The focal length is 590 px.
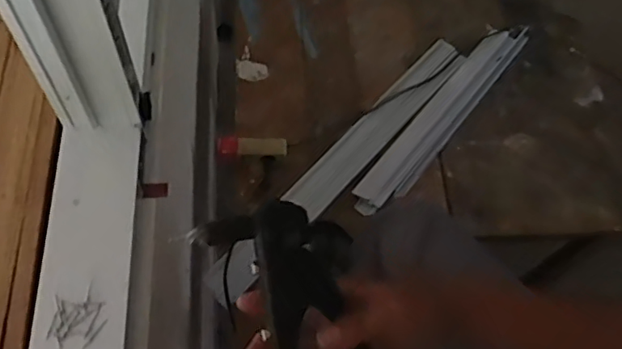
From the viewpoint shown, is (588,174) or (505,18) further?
(505,18)

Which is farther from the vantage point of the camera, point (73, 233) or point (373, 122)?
point (373, 122)

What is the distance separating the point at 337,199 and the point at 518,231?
40.0 centimetres

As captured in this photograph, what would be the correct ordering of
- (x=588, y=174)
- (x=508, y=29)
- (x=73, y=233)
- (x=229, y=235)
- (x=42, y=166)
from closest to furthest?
1. (x=229, y=235)
2. (x=73, y=233)
3. (x=42, y=166)
4. (x=588, y=174)
5. (x=508, y=29)

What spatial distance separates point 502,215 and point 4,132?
1.025 meters

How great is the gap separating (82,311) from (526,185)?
1056mm

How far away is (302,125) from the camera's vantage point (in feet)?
4.486

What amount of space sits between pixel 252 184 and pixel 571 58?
0.905m

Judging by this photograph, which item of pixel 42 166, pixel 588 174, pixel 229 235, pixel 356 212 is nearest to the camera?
pixel 229 235

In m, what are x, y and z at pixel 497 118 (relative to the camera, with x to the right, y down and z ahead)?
(0.447, -0.136, 1.448)

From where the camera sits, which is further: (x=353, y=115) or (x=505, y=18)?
(x=505, y=18)

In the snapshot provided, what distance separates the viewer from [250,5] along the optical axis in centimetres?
154.3

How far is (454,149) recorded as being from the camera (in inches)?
54.47

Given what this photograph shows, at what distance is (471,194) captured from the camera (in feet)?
4.412

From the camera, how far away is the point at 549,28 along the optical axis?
63.26 inches

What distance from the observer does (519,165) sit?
4.593 feet

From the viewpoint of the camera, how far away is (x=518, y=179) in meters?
1.381

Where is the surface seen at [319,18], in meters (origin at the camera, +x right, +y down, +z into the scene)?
(0.024, -0.422, 1.572)

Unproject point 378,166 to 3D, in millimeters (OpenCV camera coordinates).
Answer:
(148, -19, 1309)

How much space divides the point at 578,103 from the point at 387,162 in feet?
1.789

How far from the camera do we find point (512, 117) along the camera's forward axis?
1458 millimetres

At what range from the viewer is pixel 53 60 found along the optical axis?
24.04 inches

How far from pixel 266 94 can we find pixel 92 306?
2.713 feet
